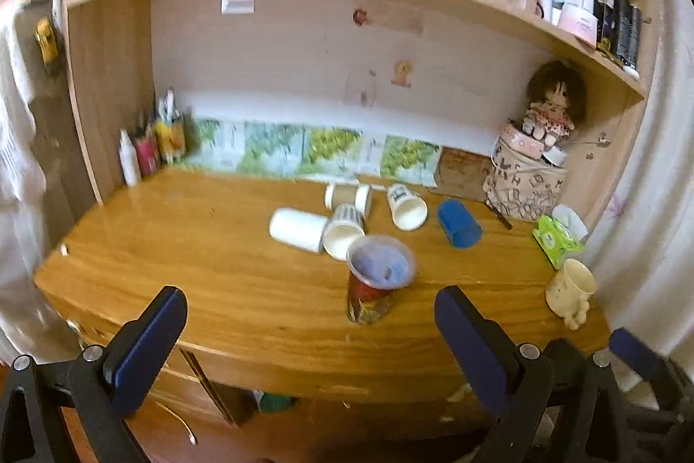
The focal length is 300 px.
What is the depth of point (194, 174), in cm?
68.9
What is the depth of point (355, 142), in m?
0.735
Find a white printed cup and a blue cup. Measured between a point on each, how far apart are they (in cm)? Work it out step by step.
White printed cup: at (345, 227), depth ≈ 47.6 cm
Blue cup: at (464, 232), depth ≈ 51.5 cm
Gap in the image plane ≈ 24.0 cm
Depth gap = 51.5 - 47.6 = 3.9 cm
Straight-line distance = √(gap in the image plane² + depth gap²) = √(24.0² + 3.9²) = 24.3 cm
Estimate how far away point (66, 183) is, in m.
0.503
